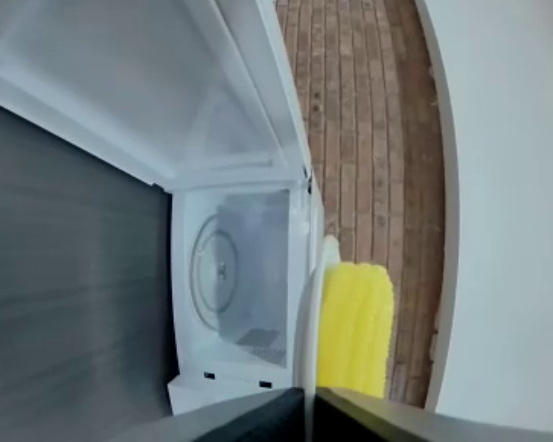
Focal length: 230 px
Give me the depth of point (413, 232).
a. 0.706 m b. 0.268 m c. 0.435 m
a. 0.706 m
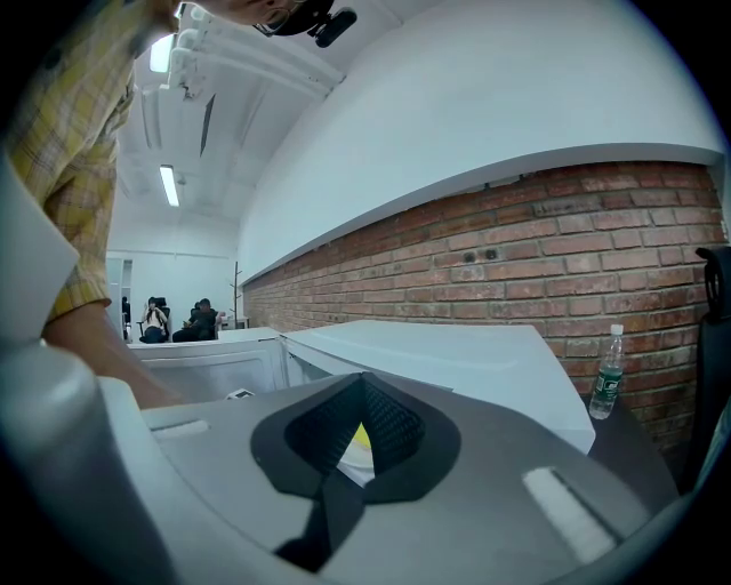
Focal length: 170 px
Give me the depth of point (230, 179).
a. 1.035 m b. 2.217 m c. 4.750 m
b. 2.217 m
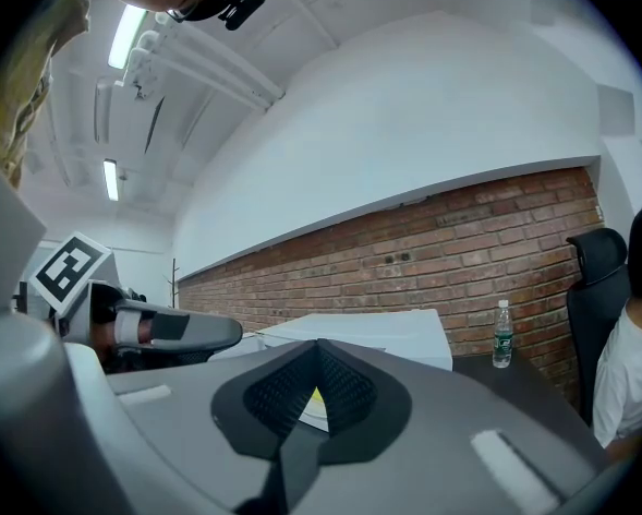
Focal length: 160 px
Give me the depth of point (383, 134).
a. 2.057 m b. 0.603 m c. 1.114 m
b. 0.603 m
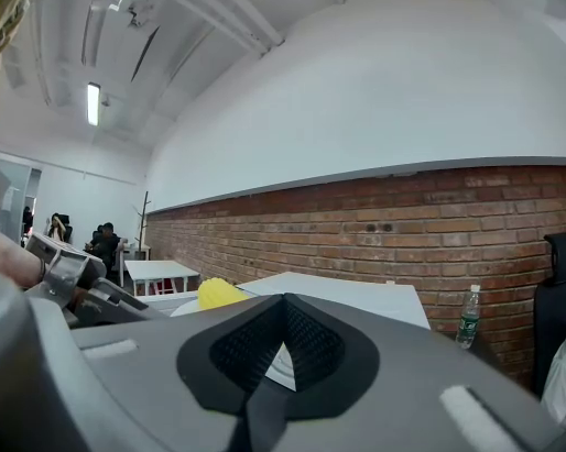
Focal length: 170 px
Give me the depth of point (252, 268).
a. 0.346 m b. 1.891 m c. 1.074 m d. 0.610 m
c. 1.074 m
